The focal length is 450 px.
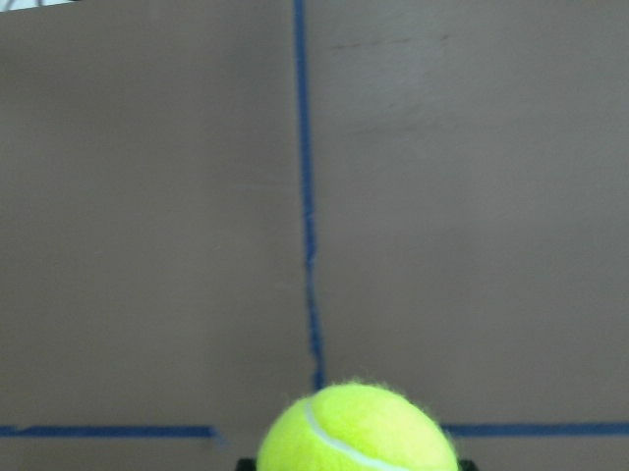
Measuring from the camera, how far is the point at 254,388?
352mm

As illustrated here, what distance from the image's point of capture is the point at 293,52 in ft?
1.254

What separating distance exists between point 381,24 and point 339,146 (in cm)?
11.0

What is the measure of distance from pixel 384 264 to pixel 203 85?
21.4 cm

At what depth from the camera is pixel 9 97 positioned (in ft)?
1.330

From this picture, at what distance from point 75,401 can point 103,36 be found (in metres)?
0.314

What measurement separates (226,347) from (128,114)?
0.709ft

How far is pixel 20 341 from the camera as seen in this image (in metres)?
0.378

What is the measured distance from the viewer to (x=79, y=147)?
39.2 centimetres

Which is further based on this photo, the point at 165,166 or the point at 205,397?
the point at 165,166

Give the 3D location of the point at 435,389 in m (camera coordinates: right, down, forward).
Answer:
(0.089, 0.115, 0.338)

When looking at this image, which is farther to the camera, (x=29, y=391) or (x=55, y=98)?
(x=55, y=98)

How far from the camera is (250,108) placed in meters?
0.380

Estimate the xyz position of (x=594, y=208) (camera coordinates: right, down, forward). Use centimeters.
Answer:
(20.9, -1.9, 34.1)

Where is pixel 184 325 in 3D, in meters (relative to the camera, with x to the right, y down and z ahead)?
(-0.105, 0.073, 0.364)

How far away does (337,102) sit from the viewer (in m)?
0.373

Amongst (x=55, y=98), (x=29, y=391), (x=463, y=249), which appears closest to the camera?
(x=463, y=249)

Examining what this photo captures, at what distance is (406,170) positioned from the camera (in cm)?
36.0

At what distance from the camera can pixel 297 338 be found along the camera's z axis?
1.158ft

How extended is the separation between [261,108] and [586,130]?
10.08 inches

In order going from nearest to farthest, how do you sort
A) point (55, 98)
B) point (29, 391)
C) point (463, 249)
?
point (463, 249)
point (29, 391)
point (55, 98)

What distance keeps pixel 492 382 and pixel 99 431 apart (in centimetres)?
30.7

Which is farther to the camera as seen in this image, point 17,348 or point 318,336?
point 17,348
